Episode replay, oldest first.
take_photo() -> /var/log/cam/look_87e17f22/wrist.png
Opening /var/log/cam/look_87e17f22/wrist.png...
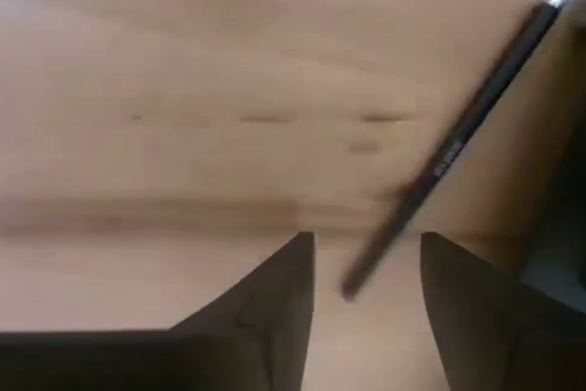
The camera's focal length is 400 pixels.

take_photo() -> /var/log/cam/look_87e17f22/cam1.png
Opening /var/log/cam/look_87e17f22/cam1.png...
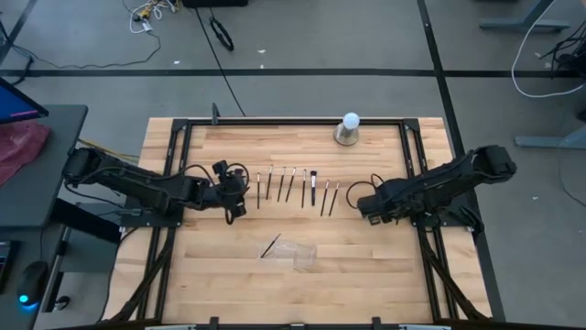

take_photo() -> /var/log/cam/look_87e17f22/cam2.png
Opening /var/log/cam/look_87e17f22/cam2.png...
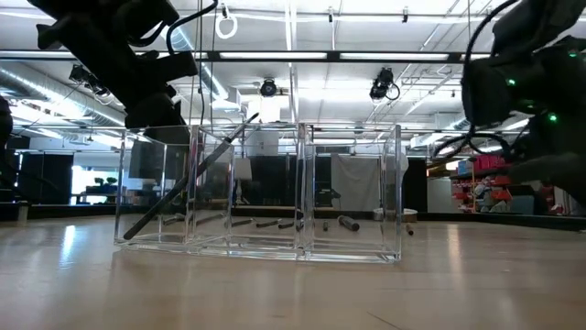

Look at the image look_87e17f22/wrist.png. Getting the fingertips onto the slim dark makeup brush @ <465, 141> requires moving 3 cm to the right, 2 cm up and 2 cm forward.
